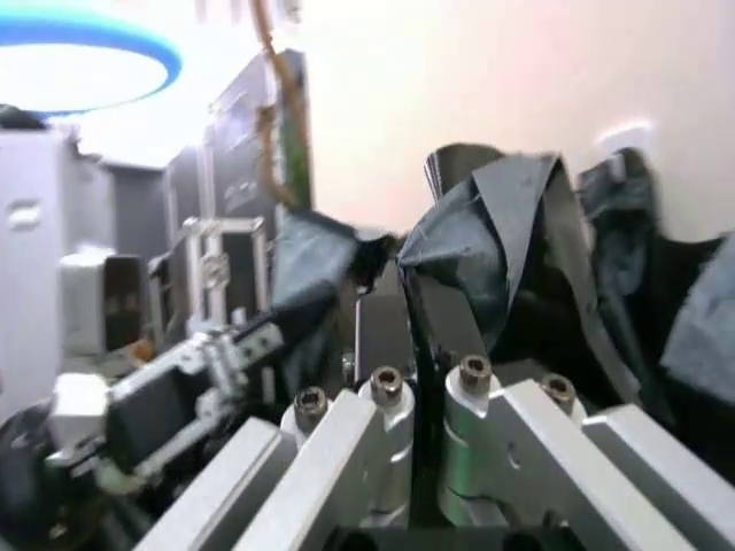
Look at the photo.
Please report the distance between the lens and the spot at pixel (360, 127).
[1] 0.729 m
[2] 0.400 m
1
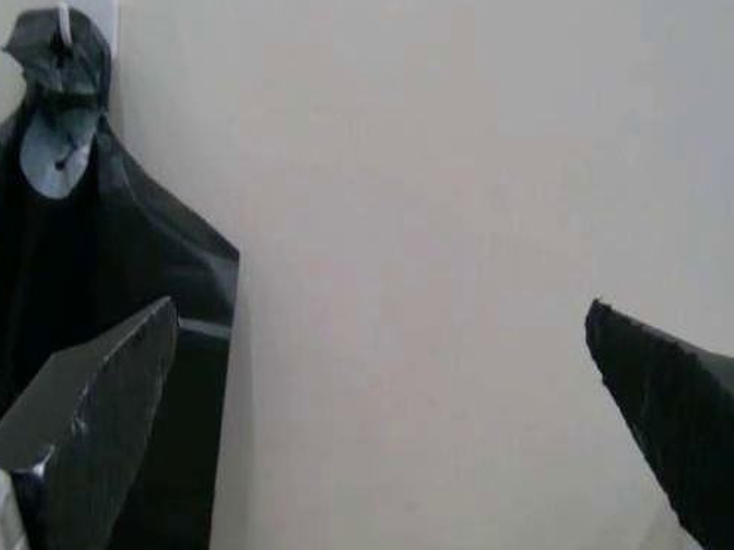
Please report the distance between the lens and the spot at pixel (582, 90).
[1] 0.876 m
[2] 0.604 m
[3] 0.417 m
3
